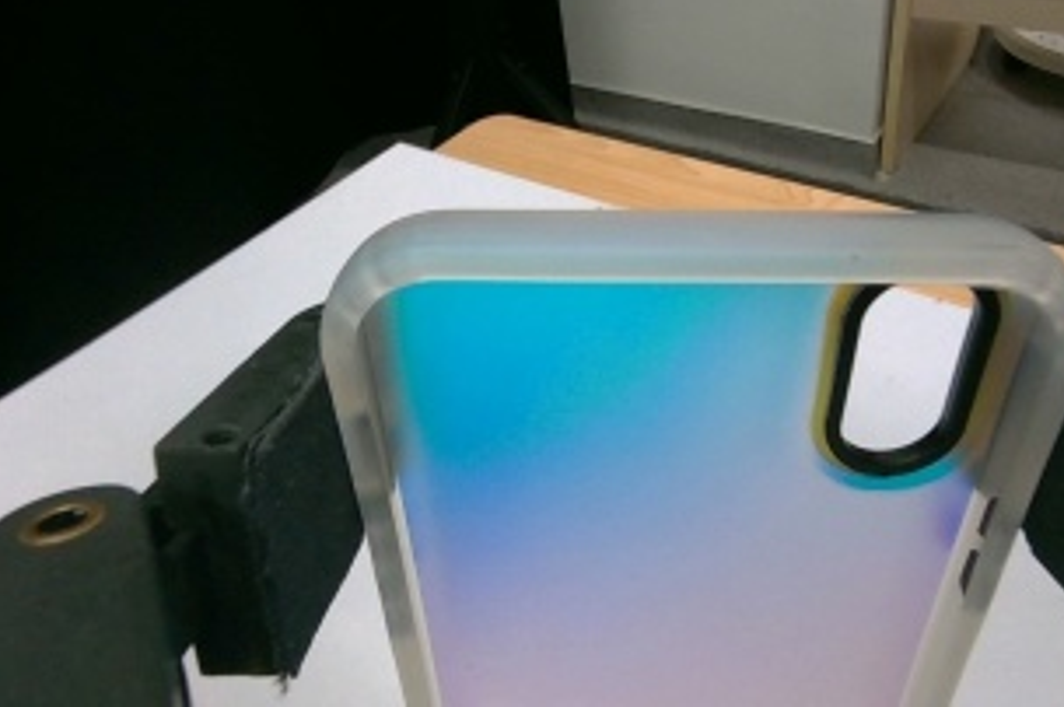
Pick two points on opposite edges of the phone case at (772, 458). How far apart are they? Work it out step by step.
Real size ≈ 6.8 cm
Endpoints: (351, 458), (1044, 458)
Apparent size = 1044 - 351 = 693 px
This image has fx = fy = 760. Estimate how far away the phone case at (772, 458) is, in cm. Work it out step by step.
Distance = focal length · real size / apparent size = 760 · 6.8 / 693 = 7.5 cm
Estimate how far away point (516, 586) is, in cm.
8.5
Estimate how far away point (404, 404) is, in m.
0.073
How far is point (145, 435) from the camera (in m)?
0.377
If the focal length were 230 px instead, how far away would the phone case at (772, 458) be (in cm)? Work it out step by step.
Distance = focal length · real size / apparent size = 230 · 6.8 / 693 = 2.3 cm
